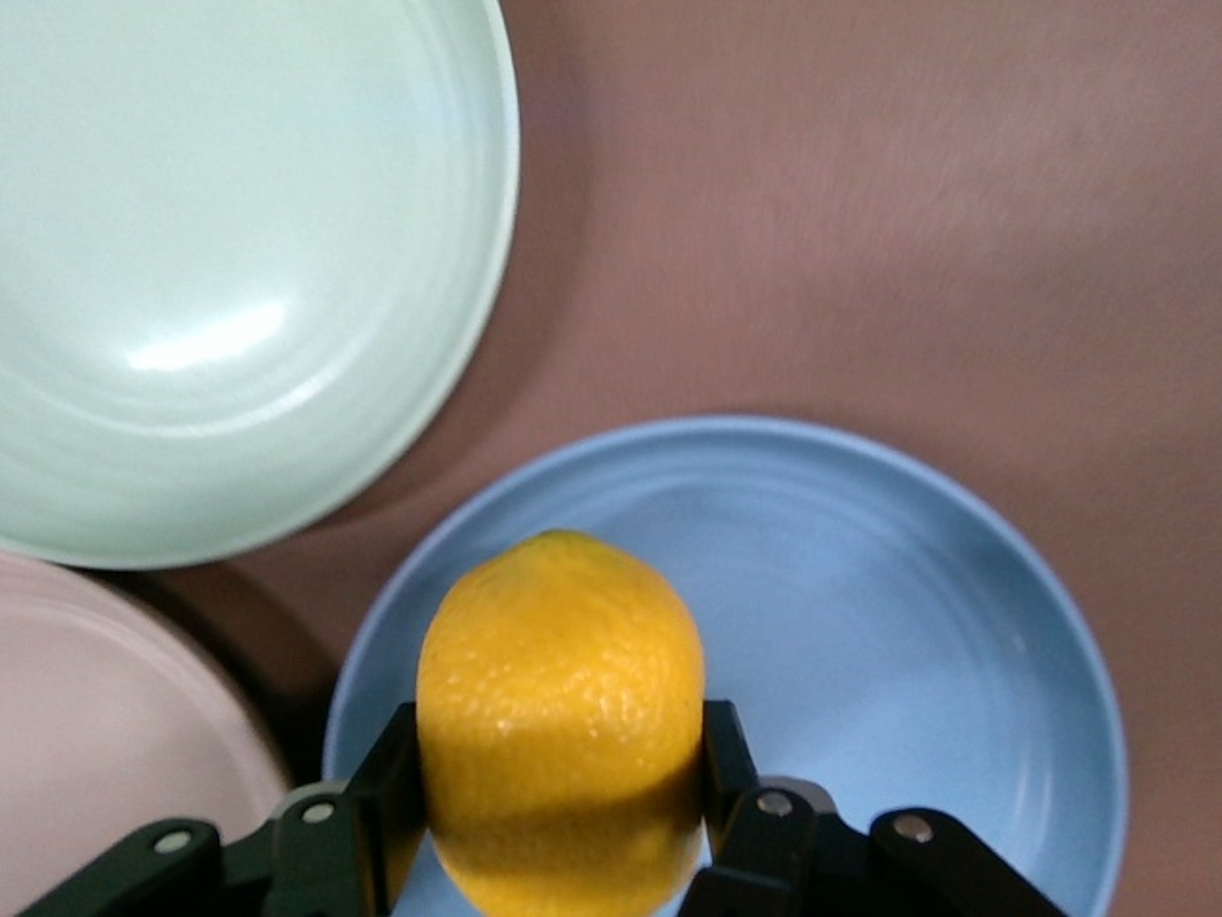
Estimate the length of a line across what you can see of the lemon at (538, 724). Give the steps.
True size: about 5.2 cm
Edge pixels: (417, 724), (701, 724)
Size in pixels = 701 - 417 = 284 px
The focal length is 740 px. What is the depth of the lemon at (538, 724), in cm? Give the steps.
Distance = focal length * true size / size in pixels = 740 * 5.2 / 284 = 13.5 cm
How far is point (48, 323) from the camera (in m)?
0.189
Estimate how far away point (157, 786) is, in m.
0.206
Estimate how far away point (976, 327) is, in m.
0.188
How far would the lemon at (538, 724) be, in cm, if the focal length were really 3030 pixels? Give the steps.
Distance = focal length * true size / size in pixels = 3030 * 5.2 / 284 = 55.5 cm
